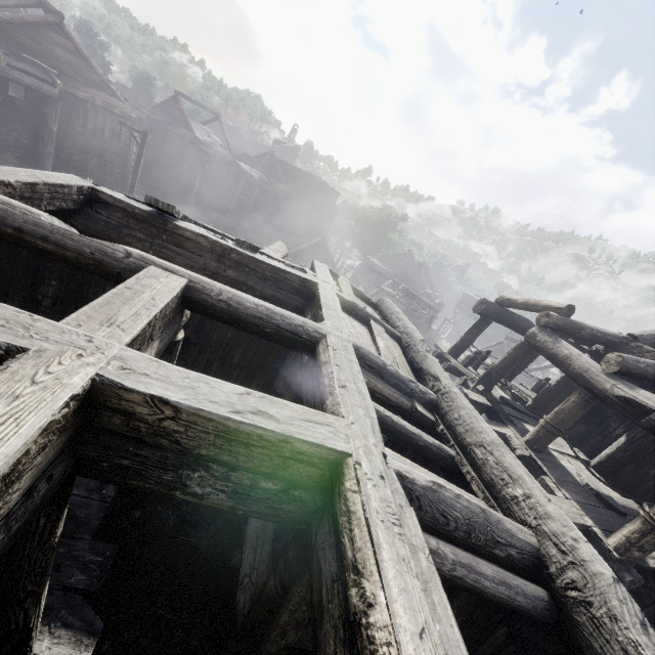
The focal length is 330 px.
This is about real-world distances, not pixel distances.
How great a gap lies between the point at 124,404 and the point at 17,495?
1.96ft

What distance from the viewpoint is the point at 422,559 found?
183 centimetres

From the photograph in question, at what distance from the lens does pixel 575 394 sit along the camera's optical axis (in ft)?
22.2

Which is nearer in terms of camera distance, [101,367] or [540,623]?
[101,367]

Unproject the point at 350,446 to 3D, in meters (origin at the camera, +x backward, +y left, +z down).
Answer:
(-2.43, -0.17, 0.88)

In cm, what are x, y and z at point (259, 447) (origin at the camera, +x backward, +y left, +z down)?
(-224, 47, 82)

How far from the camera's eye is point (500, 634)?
316cm

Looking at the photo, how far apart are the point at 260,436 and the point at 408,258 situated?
45.1 meters

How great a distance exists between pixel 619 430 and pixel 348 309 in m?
7.19

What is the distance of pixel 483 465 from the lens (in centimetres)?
379

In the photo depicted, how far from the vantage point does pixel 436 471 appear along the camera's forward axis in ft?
15.1

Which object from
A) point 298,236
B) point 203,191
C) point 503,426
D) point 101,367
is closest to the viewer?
point 101,367

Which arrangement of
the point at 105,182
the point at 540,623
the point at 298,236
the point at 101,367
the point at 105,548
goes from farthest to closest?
the point at 298,236 > the point at 105,182 > the point at 105,548 > the point at 540,623 > the point at 101,367

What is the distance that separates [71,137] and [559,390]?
28890 mm

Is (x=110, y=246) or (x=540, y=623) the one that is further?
(x=110, y=246)

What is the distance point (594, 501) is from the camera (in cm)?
623

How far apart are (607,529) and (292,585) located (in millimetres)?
5909

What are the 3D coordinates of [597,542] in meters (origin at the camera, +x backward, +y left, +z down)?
(-5.36, -4.42, 3.53)

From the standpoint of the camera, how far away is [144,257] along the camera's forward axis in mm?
3676

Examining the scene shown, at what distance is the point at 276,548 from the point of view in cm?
479

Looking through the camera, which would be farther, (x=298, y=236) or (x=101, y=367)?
(x=298, y=236)

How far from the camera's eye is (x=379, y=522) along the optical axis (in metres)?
1.91

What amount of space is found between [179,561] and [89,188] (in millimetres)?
6017
